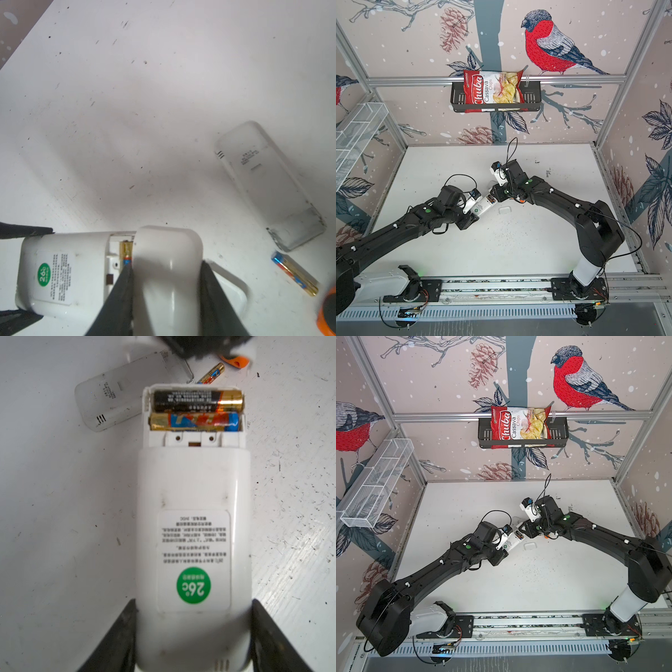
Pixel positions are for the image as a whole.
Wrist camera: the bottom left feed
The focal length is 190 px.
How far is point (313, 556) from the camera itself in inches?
6.86

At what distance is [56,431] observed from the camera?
236 mm

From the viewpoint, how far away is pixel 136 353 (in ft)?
0.787

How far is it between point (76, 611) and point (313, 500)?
0.863ft

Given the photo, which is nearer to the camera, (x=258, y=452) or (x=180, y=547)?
(x=180, y=547)

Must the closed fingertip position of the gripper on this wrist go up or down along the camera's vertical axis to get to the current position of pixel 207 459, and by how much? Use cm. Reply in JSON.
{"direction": "up", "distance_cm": 6.8}

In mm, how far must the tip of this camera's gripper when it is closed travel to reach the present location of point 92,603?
141

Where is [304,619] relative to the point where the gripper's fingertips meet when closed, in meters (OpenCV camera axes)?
(0.120, 0.055, 0.073)

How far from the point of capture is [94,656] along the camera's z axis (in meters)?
0.067

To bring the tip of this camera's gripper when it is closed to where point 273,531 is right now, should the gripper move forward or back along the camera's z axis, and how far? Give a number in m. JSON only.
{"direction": "forward", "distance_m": 0.089}

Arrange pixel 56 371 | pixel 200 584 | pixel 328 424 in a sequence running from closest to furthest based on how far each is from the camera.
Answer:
pixel 200 584 < pixel 328 424 < pixel 56 371

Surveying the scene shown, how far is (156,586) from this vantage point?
8.3 cm

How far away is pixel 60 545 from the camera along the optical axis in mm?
213

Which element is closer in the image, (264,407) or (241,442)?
(241,442)

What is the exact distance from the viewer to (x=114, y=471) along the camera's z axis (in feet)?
0.716

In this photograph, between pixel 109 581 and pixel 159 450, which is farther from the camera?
pixel 109 581

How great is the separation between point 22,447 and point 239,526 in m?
0.259

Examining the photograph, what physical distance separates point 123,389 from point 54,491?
129mm

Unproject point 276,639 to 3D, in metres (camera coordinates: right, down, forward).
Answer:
(0.039, 0.045, 0.064)

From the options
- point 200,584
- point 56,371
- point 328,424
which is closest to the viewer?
point 200,584

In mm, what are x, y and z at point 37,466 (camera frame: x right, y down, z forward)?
(-142, -39, 231)

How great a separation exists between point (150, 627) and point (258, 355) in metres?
0.286

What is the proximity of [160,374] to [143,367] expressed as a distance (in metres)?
0.022

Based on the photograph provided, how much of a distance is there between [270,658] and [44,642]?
0.215 metres

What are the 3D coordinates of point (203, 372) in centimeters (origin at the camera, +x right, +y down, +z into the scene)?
(4.5, -15.0, 22.3)

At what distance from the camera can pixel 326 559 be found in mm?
172

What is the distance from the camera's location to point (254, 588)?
0.585 feet
